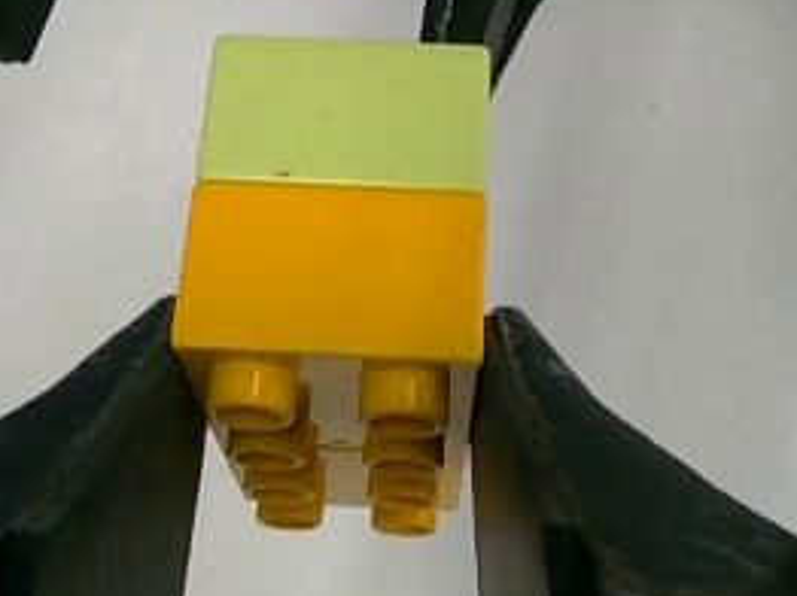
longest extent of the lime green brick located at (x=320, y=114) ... 3.0 cm.
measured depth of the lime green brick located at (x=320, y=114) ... 12.8 cm.
